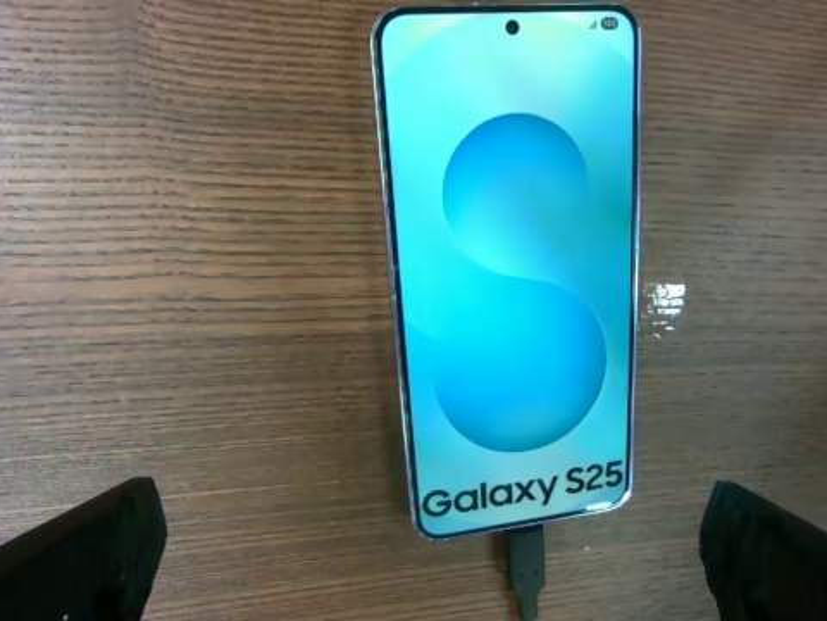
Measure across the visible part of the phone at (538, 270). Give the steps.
Actual size ≈ 7.0 cm
Opposite edges: (391, 273), (636, 269)
Size in pixels = √((636 - 391)² + (273 - 269)²) = 245 px
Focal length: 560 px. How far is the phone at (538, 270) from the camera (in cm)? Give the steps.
Distance = focal length × actual size / size in pixels = 560 × 7.0 / 245 = 16.0 cm
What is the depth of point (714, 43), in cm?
16.1
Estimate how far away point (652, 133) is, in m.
0.162
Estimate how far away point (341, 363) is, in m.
0.157
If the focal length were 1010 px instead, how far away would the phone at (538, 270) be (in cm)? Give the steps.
Distance = focal length × actual size / size in pixels = 1010 × 7.0 / 245 = 28.9 cm
